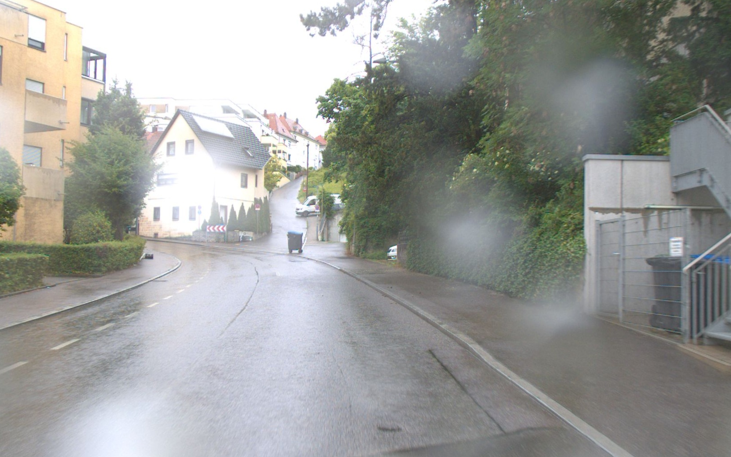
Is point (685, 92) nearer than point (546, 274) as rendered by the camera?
No

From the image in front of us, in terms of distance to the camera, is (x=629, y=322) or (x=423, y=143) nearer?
(x=629, y=322)

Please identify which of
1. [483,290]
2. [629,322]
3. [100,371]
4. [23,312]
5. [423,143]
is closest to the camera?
[100,371]

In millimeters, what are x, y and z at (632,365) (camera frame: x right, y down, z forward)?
(3156, 1549, 8553)

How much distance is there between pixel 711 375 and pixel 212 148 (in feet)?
206

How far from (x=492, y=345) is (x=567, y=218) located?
5390mm

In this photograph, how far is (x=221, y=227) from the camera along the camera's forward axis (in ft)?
212

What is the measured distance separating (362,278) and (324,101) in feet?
66.9

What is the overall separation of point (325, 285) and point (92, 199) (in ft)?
43.8

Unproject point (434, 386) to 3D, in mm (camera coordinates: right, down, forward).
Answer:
(723, 1586, 7600)

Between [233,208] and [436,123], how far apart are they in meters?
40.3

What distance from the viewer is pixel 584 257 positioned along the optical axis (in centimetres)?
1344

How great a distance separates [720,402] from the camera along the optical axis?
6.78m

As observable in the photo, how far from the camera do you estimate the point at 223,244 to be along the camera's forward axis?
6486 cm

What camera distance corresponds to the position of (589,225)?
13331 mm

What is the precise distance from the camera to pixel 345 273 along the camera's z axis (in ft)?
96.5

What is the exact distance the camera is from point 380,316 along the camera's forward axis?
14.4 metres

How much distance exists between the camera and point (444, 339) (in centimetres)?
1109

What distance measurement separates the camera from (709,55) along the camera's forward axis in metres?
16.1

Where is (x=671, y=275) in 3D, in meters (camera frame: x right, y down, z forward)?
(4.39, 0.64, 10.39)

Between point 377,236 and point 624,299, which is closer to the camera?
point 624,299

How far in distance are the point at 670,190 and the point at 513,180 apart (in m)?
5.81

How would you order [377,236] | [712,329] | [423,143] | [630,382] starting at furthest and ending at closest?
[377,236] → [423,143] → [712,329] → [630,382]
